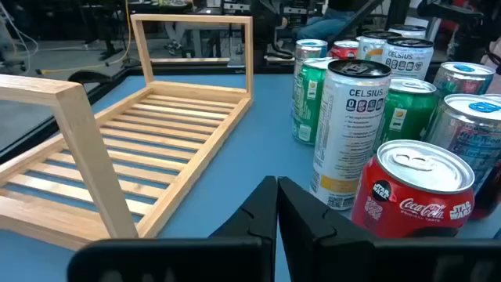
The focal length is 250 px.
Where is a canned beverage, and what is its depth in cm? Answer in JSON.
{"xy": [357, 77], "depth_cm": 20.9}
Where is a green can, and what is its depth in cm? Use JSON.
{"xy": [310, 78], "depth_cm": 35.1}
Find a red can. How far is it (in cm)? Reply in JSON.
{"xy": [415, 193], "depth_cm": 14.5}
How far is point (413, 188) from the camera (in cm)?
14.6
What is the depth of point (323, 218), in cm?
6.8
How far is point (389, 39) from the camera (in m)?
0.335
